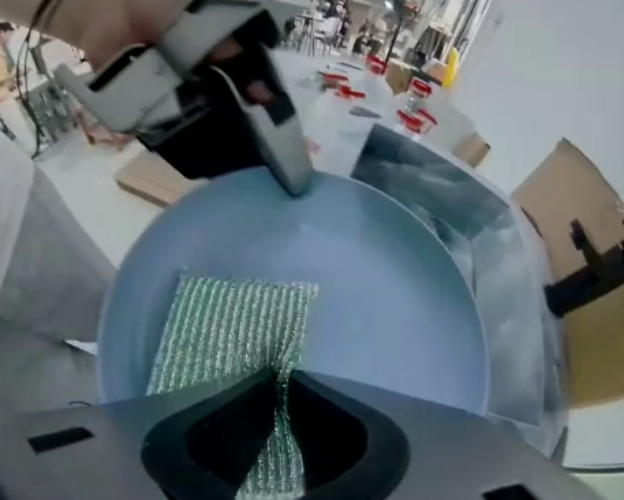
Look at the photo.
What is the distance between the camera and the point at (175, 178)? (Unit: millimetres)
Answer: 1373 mm.
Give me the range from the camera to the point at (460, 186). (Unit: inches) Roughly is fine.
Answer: 15 in.
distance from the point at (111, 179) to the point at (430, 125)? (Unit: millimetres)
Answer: 2354 mm.
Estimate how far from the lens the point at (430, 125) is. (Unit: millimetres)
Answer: 765 mm.
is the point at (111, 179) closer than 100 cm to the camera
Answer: No.
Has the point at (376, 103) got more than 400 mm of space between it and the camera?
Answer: Yes.
